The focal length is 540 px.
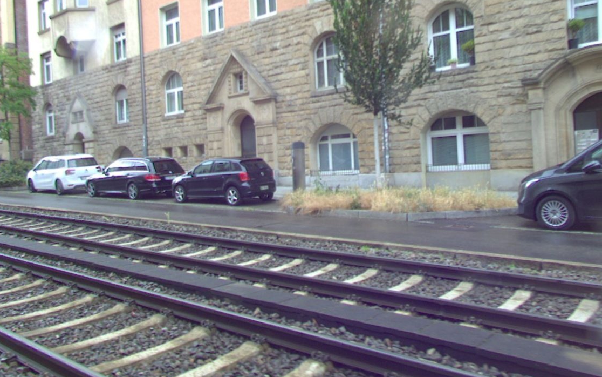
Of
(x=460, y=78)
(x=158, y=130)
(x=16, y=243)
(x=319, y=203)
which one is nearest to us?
(x=16, y=243)

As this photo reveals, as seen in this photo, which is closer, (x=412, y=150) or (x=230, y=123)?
(x=412, y=150)

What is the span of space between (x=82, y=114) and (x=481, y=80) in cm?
2324

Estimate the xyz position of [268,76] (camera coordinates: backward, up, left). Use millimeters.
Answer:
(-21127, 4313, 1311)

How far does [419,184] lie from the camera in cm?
1722

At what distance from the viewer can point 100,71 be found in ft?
95.9

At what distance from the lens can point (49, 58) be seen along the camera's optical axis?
33439 mm

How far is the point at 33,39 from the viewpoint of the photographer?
113ft

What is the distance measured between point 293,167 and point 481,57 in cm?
798

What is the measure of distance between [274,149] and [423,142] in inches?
244

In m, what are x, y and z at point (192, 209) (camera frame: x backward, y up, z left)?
(-16.55, -0.62, 3.35)

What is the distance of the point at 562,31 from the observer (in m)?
14.2

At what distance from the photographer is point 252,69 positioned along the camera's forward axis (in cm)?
2156

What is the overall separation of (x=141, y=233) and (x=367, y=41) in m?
7.18

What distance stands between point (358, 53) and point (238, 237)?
6186mm

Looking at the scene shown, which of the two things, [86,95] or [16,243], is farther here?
[86,95]

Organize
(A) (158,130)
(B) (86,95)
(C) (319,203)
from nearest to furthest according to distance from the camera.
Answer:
(C) (319,203) → (A) (158,130) → (B) (86,95)

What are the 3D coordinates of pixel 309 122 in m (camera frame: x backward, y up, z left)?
(-19.93, 2.39, -0.30)

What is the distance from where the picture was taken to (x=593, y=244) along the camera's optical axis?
878cm

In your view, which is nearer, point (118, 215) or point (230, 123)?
point (118, 215)

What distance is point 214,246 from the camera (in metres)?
9.53

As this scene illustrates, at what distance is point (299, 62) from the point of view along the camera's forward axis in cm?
2004

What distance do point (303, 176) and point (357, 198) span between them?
14.5 ft
